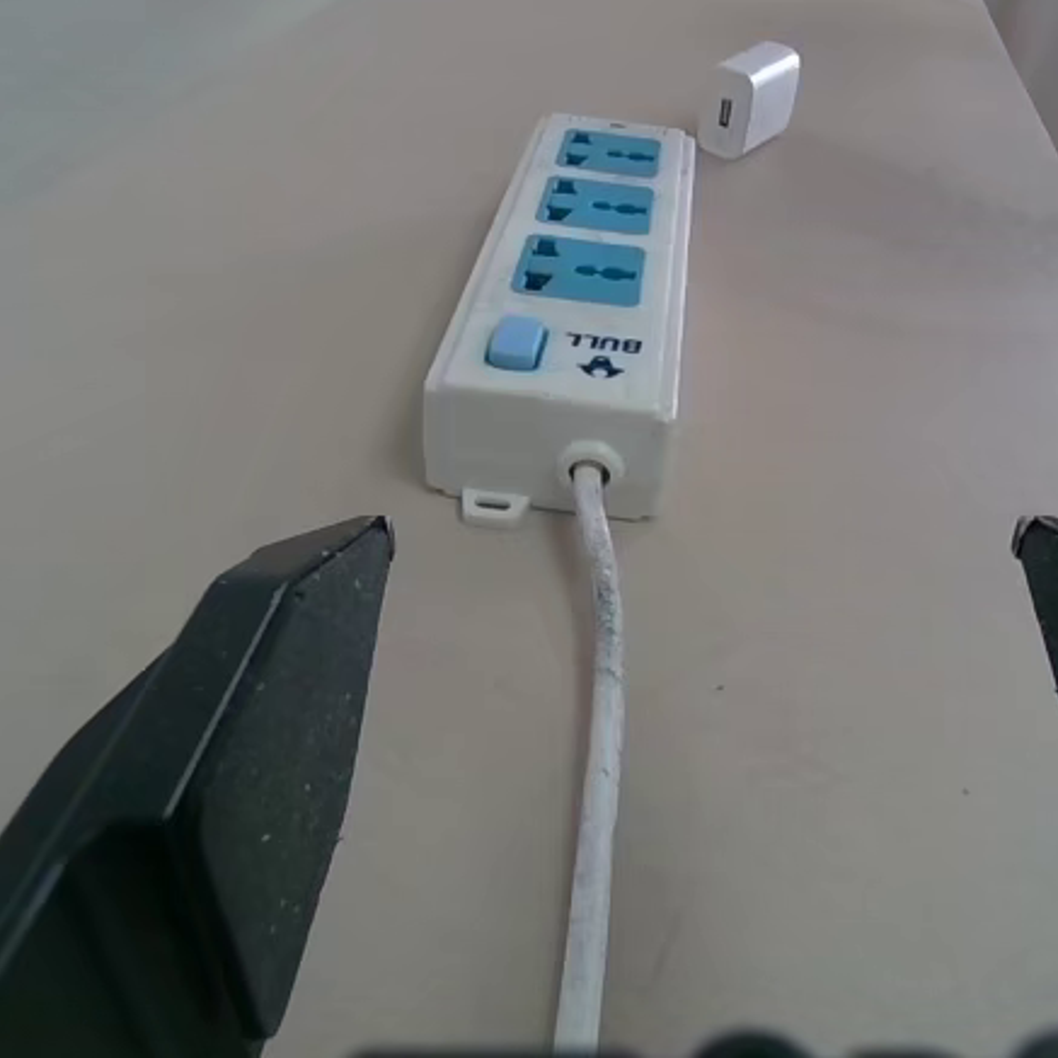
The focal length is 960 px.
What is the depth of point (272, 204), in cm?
32.6
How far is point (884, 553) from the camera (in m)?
0.220
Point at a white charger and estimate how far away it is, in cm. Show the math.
Location: (746, 107)
Endpoints: (730, 157), (769, 43)
Size in the image = √((769 − 730)² + (157 − 43)²) = 120 px
Actual size ≈ 4.6 cm
Depth = focal length × actual size / size in the image = 960 × 4.6 / 120 = 36.8 cm
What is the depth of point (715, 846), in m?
0.161
